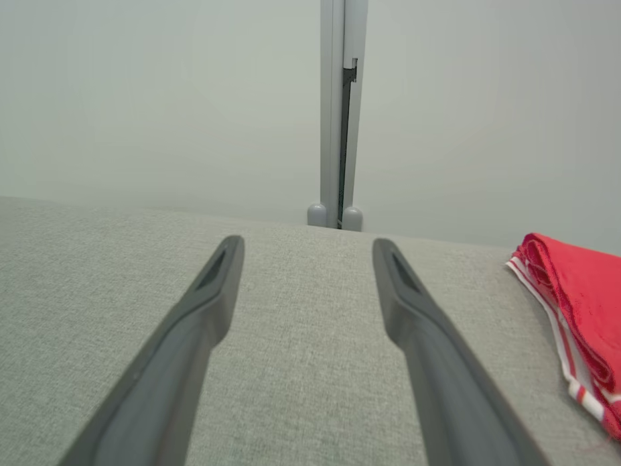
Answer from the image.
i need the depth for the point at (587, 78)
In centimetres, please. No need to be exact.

About 43 centimetres

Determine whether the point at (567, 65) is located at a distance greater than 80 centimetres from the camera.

No

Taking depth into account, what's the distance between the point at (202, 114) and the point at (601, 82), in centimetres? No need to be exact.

About 62 centimetres

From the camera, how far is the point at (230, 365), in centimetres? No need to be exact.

About 20 centimetres

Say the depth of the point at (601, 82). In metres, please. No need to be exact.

About 0.43 metres

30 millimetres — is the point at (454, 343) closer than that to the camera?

No

